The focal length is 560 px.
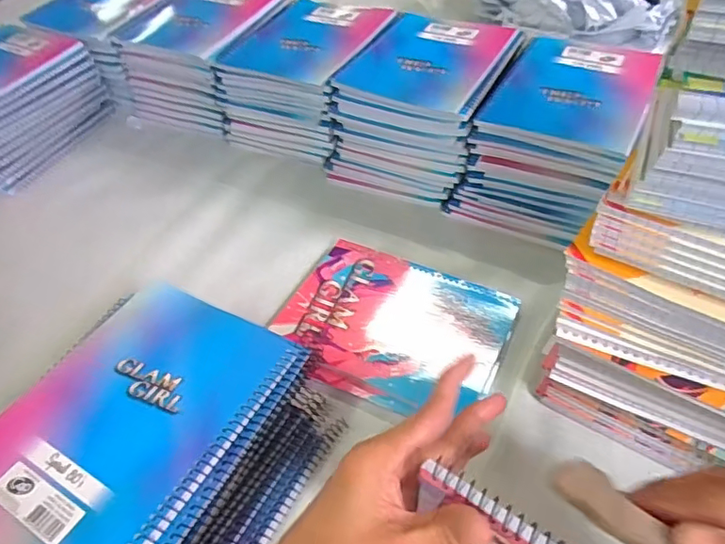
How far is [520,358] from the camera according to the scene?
497 millimetres

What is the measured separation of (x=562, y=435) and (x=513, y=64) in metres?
0.415

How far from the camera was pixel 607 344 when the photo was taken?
0.372 m

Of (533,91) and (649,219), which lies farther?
(533,91)

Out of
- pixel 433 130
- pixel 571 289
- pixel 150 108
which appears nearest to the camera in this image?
pixel 571 289

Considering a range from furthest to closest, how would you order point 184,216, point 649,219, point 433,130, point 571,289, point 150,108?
point 150,108 → point 184,216 → point 433,130 → point 571,289 → point 649,219

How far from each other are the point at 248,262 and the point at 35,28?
0.490 meters

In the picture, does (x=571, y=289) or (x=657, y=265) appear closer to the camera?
(x=657, y=265)

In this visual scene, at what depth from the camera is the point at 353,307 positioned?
1.773 feet

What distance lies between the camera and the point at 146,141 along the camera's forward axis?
773 mm

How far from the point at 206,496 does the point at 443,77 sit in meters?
0.483

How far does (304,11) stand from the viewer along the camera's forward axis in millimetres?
760

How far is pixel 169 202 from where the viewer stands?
2.186 feet

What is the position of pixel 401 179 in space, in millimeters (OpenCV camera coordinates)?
(46, -110, 666)

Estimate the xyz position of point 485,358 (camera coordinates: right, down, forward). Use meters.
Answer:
(0.108, 0.076, 0.496)

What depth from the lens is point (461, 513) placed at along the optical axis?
0.253 m

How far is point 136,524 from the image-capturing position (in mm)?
310

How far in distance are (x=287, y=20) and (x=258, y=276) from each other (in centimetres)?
37.1

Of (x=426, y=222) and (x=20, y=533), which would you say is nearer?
(x=20, y=533)

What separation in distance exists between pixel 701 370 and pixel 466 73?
393mm

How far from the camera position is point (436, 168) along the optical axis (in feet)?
2.045

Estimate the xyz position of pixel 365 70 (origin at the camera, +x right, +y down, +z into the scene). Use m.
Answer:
(0.004, -0.232, 0.641)

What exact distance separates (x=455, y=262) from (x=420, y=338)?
11.2 cm
